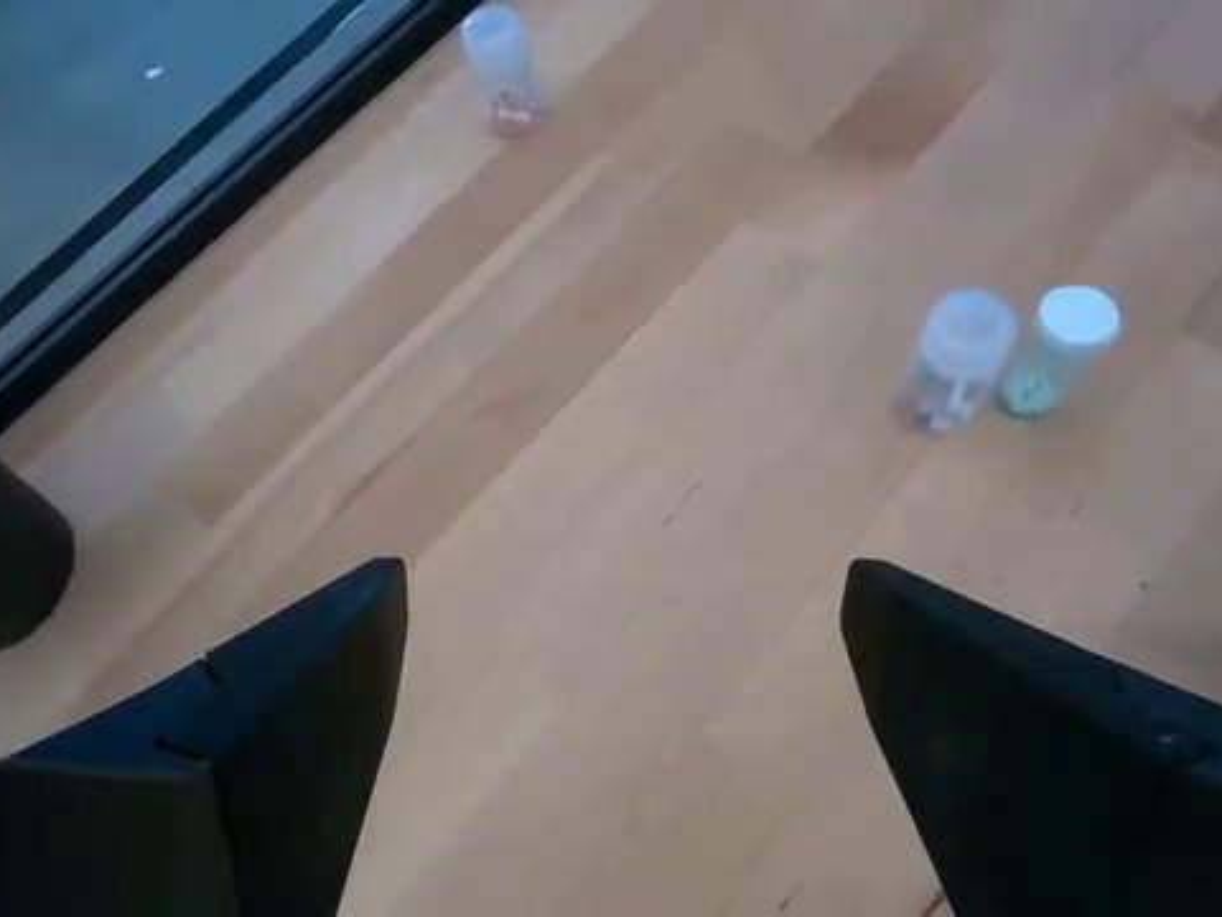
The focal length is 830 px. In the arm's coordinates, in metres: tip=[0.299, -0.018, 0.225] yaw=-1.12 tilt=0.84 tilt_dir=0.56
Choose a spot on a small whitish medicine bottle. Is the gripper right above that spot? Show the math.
Small whitish medicine bottle: pixel (1080, 319)
Spot straight below the gripper: (651, 797)
Offset right in the image ≈ 0.167 m
Offset up in the image ≈ 0.154 m
Image right, in the arm's axes = (cos(yaw), sin(yaw)) = (cos(-1.12), sin(-1.12)) = (0.436, -0.900)
Image up, in the arm's axes = (-sin(yaw), cos(yaw)) = (0.900, 0.436)
Move = offset right × image right + offset up × image up = 0.167 × (0.436, -0.900) + 0.154 × (0.900, 0.436) = (0.211, -0.083) m
Goal = tip + move = (0.299, -0.018) + (0.211, -0.083) = (0.510, -0.101) m
Length of the move = √(0.211² + (-0.083)²) = 0.227 m
Lined up (within 0.02 m)? 0.227 ≥ 0.02, so no
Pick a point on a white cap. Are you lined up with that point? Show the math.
White cap: pixel (497, 64)
Spot straight below the gripper: (651, 797)
Offset right in the image ≈ -0.060 m
Offset up in the image ≈ 0.358 m
Image right, in the arm's axes = (cos(yaw), sin(yaw)) = (cos(-1.12), sin(-1.12)) = (0.436, -0.900)
Image up, in the arm's axes = (-sin(yaw), cos(yaw)) = (0.900, 0.436)
Move = offset right × image right + offset up × image up = -0.060 × (0.436, -0.900) + 0.358 × (0.900, 0.436) = (0.296, 0.210) m
Goal = tip + move = (0.299, -0.018) + (0.296, 0.210) = (0.595, 0.192) m
Length of the move = √(0.296² + 0.210²) = 0.363 m
Lined up (within 0.02 m)? 0.363 ≥ 0.02, so no
